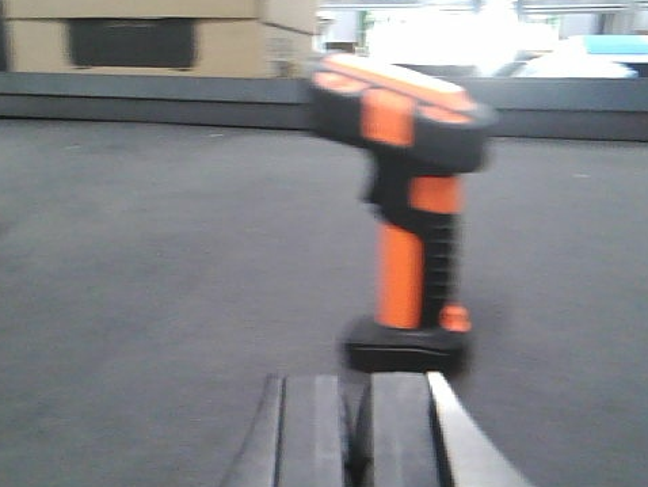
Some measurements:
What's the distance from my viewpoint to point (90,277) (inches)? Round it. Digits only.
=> 23
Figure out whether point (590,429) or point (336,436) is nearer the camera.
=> point (336,436)
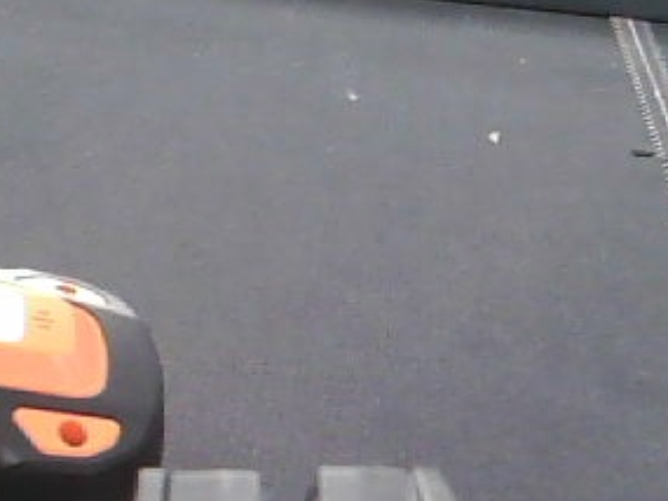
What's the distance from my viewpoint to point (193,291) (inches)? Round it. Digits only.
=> 22
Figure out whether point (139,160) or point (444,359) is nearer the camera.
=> point (444,359)
